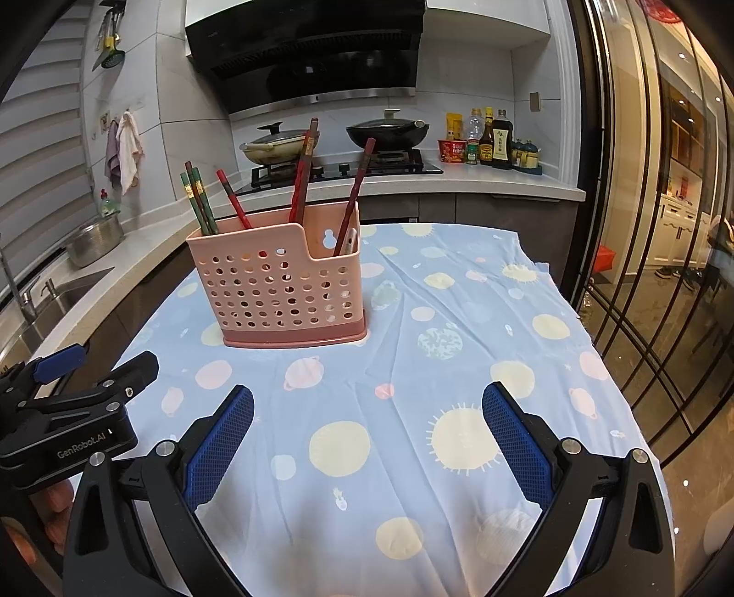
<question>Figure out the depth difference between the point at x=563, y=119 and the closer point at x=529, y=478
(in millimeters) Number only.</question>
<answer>656</answer>
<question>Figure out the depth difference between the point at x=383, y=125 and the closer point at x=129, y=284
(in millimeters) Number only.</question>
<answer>404</answer>
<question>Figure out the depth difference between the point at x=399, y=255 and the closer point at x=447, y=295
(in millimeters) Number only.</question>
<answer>108</answer>
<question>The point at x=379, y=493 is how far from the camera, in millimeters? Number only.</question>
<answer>184</answer>
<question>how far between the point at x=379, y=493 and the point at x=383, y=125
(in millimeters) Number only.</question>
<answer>1041</answer>
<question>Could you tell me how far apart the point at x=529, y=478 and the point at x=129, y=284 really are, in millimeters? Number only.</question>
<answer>698</answer>
